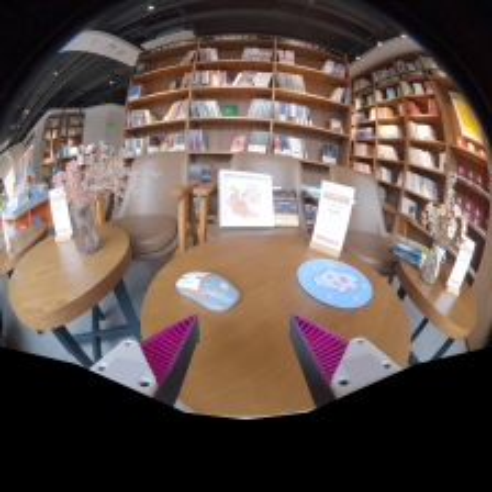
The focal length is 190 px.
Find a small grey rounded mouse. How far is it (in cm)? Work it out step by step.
Pixel: (214, 293)
Opposite edges: (199, 304), (216, 275)
Apparent span = √((216 - 199)² + (304 - 275)²) = 34 px
Actual span ≈ 6.3 cm
Distance from the camera = focal length × actual span / apparent span = 190 × 6.3 / 34 = 35.2 cm
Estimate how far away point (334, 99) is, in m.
1.478
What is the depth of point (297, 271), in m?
0.468
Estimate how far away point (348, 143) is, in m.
1.664
